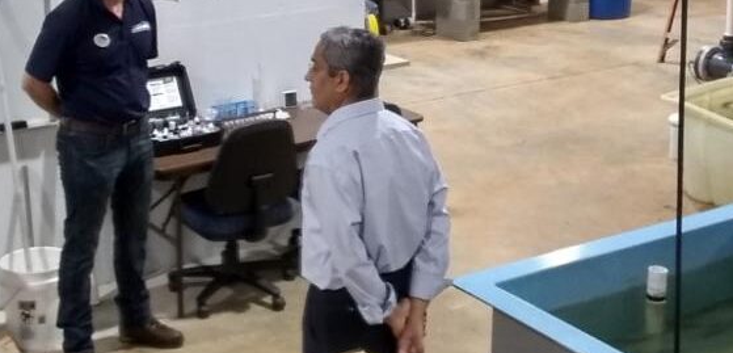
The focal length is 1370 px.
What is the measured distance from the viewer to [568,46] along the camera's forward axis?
436 inches

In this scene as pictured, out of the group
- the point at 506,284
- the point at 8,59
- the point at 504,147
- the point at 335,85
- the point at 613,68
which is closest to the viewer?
the point at 335,85

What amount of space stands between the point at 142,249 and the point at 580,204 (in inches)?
107

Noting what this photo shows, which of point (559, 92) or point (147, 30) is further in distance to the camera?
point (559, 92)

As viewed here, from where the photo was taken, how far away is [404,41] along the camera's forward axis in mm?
11265

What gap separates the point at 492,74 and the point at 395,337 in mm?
6415

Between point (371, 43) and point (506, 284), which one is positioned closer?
point (371, 43)

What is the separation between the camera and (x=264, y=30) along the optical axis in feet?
20.4

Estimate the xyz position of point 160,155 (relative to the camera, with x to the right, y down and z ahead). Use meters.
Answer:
(-0.85, -0.09, 5.71)

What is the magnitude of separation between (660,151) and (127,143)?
404 cm

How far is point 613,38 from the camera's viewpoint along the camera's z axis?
1134cm

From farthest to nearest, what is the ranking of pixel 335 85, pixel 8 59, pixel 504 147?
pixel 504 147
pixel 8 59
pixel 335 85

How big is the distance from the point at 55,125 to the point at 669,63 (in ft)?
19.9

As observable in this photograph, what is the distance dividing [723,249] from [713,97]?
2130 mm

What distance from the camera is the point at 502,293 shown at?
4.24 metres

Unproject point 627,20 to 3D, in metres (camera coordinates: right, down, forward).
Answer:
(2.30, -1.37, 12.09)

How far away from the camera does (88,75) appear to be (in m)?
5.00

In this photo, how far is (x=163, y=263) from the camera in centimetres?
610

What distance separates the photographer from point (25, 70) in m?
5.17

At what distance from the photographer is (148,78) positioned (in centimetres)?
578

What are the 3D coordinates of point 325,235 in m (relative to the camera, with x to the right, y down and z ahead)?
(-0.11, 0.16, 3.64)

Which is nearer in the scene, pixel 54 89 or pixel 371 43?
pixel 371 43

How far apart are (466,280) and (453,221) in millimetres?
2604
